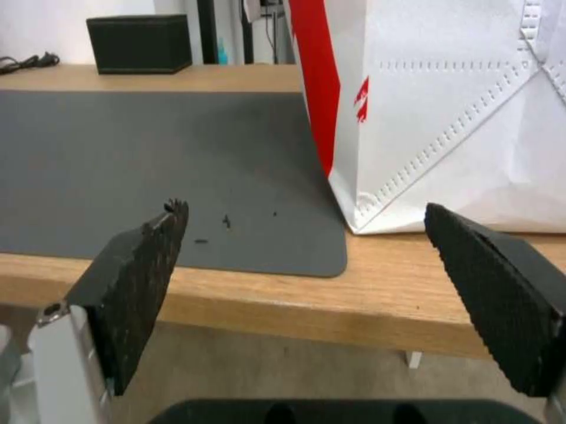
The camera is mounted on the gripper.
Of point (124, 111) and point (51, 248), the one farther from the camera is point (124, 111).
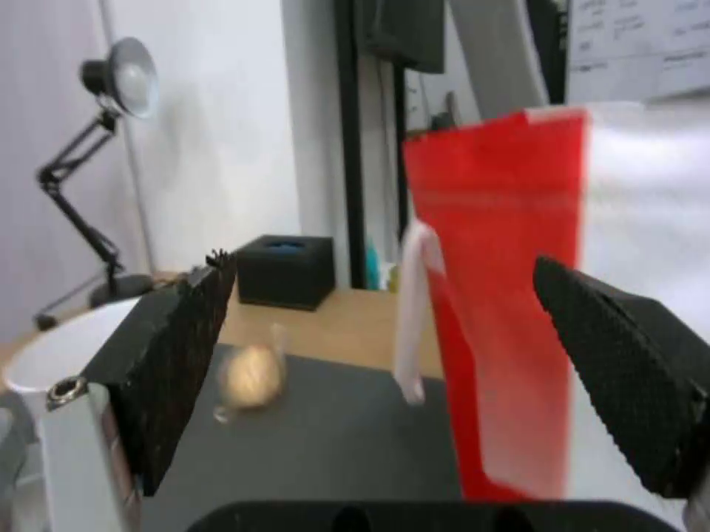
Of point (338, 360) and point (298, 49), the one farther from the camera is point (298, 49).
